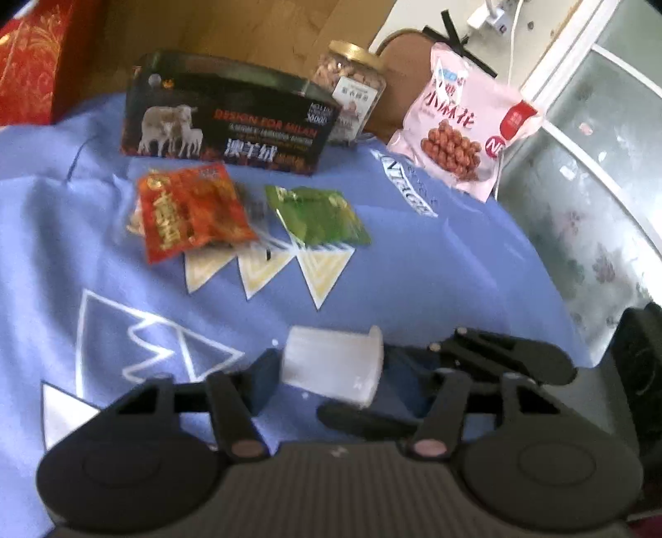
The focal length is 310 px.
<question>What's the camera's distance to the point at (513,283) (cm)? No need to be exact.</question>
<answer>The depth is 36 centimetres.</answer>
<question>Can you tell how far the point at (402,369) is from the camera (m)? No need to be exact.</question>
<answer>0.12 metres or so.</answer>
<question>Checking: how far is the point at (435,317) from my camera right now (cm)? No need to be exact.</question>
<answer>Maybe 25 centimetres.</answer>
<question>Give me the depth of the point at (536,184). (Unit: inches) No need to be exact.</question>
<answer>Its depth is about 23 inches.</answer>
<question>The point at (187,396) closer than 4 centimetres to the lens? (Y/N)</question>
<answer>N.</answer>
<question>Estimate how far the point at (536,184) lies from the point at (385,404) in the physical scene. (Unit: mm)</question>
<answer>The distance is about 665 millimetres.</answer>
